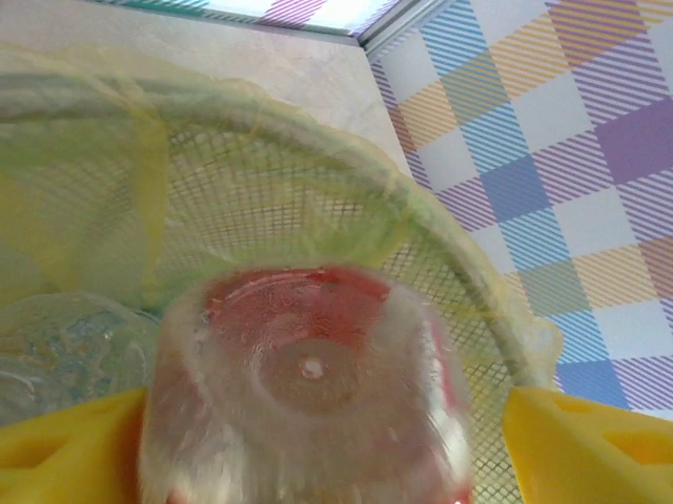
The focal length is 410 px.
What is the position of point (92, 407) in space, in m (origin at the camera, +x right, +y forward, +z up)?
(-0.046, 0.079, -0.030)

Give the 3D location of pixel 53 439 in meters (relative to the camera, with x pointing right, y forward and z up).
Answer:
(-0.047, 0.069, -0.031)

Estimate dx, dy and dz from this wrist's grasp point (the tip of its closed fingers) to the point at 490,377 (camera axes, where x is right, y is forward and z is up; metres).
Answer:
(0.066, 0.079, -0.017)

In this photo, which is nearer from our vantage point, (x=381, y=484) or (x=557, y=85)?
(x=381, y=484)

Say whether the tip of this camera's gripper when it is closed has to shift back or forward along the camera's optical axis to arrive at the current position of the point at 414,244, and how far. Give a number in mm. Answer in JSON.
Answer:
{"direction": "forward", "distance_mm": 55}

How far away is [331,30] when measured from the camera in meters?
0.649

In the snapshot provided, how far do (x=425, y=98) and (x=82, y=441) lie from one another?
2.429ft

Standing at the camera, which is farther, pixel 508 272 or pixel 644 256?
pixel 508 272

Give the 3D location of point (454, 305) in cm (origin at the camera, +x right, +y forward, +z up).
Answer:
(4.9, 16.3, -2.0)

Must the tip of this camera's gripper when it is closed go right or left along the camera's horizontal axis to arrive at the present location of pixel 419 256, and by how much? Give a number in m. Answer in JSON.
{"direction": "right", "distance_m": 0.032}

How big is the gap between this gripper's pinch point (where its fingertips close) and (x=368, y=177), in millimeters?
67

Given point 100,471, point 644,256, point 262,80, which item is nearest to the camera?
point 100,471

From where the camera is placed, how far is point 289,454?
7.1 cm

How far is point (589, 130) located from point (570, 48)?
0.116 m

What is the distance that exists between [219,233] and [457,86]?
642 millimetres

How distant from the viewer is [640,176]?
0.557 meters

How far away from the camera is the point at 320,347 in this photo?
0.086m

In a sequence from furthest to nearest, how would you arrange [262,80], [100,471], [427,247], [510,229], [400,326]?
[510,229] > [262,80] > [427,247] > [400,326] > [100,471]

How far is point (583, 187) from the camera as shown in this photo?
604 millimetres

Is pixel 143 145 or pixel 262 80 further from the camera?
pixel 262 80

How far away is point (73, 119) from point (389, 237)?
4.00 inches

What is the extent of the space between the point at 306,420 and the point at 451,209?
2.335 ft

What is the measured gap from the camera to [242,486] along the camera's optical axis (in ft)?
0.218

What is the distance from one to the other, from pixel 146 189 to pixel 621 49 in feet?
2.138

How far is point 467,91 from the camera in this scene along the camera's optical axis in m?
0.667

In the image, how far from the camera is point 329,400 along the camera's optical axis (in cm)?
7.9

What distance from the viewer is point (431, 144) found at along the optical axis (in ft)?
2.400
